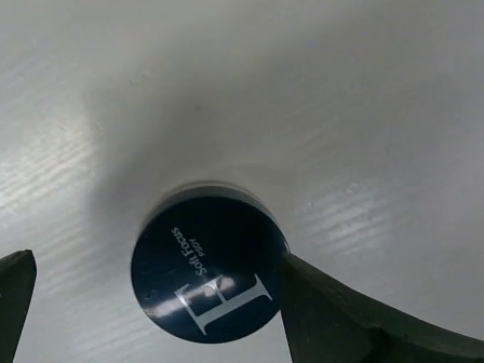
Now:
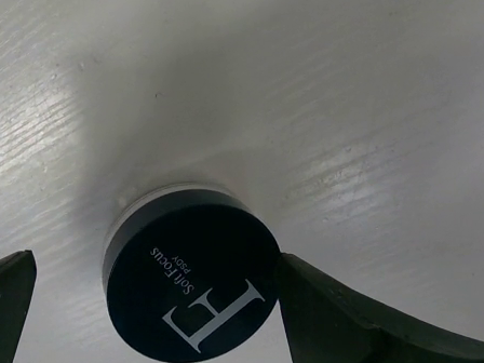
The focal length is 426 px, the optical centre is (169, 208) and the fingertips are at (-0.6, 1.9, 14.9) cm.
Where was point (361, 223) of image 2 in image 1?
[372, 236]
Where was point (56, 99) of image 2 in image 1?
[81, 124]
